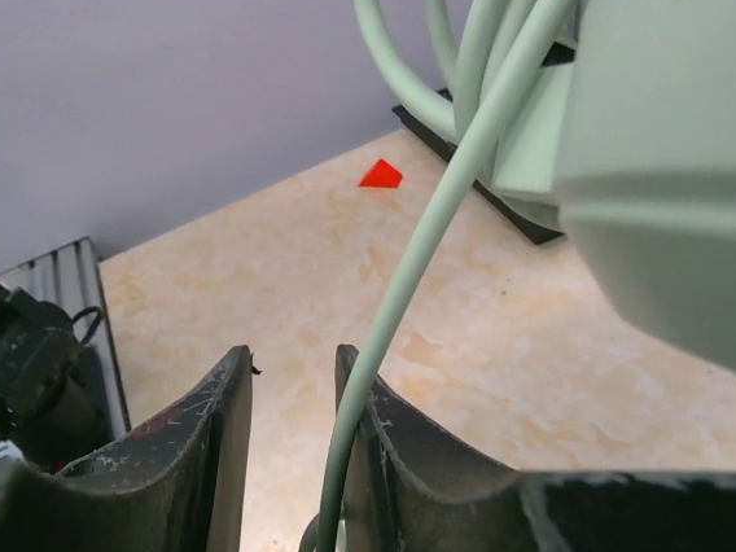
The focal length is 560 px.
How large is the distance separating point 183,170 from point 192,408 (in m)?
0.64

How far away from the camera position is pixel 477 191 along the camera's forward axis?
60.3cm

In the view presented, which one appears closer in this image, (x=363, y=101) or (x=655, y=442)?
(x=655, y=442)

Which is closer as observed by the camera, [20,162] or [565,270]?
[565,270]

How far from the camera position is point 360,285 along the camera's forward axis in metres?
0.53

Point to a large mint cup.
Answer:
(719,197)

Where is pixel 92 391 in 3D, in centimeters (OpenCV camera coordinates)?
(-24.8, 10.5, 47.9)

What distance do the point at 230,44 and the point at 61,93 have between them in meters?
0.19

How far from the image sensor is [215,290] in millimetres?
563

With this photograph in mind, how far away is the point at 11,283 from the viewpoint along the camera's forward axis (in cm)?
62.7

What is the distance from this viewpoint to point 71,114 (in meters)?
0.59

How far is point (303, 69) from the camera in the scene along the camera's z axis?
26.97 inches

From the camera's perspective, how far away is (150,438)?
8.2 centimetres

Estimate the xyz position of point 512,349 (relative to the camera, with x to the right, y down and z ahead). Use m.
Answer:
(0.112, 0.058, 0.455)

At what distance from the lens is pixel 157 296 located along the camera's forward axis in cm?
57.4

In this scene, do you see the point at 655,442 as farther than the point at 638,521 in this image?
Yes

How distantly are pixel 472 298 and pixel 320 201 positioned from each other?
0.23m

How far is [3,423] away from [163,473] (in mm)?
363

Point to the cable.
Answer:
(408, 276)
